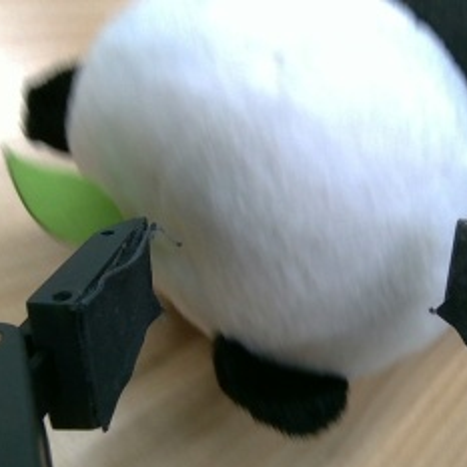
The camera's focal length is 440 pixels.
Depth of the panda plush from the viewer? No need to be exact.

4 inches

